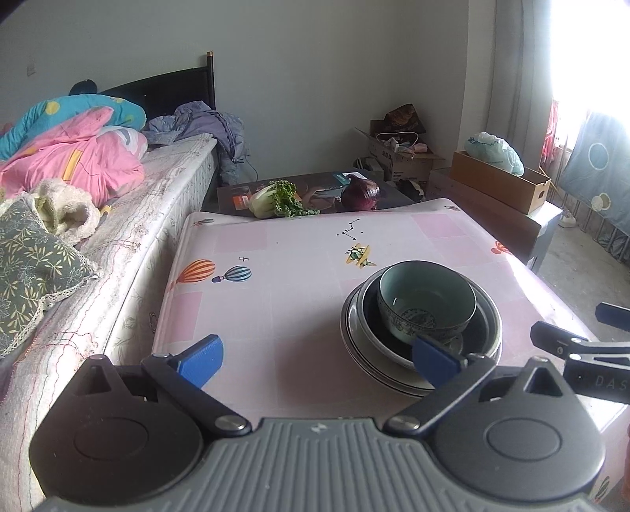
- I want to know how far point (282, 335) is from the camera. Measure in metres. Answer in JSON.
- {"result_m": 0.356}
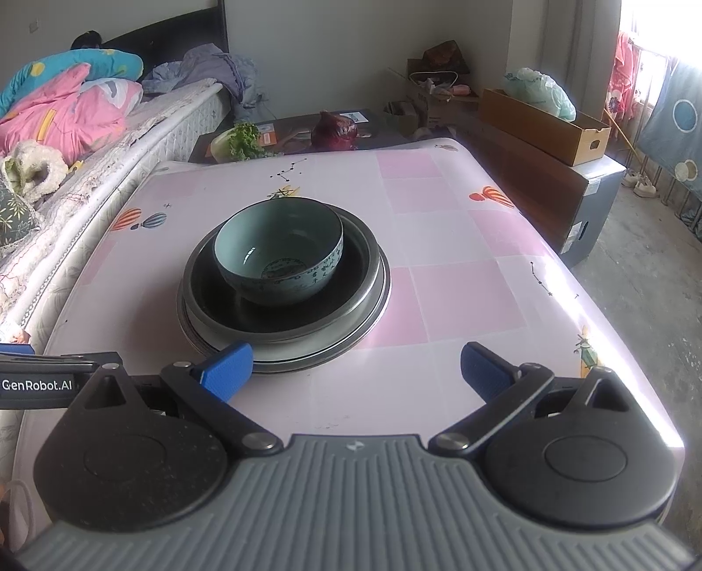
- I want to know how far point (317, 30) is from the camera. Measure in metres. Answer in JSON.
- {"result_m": 1.464}
